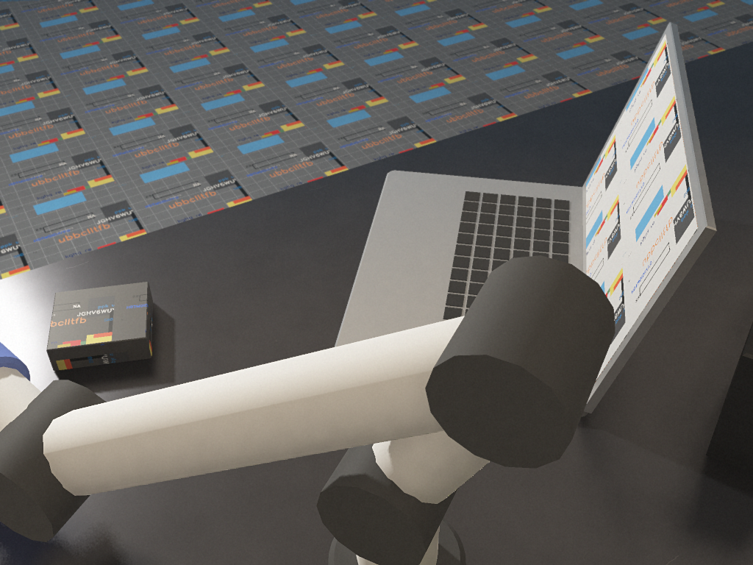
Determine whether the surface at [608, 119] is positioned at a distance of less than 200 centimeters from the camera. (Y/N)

Y.

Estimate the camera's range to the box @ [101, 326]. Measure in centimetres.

77.6

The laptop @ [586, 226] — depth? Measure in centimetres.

88.8

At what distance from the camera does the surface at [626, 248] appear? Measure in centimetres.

73.7

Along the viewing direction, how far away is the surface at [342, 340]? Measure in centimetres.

77.9

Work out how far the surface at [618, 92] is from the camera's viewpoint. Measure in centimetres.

114.5

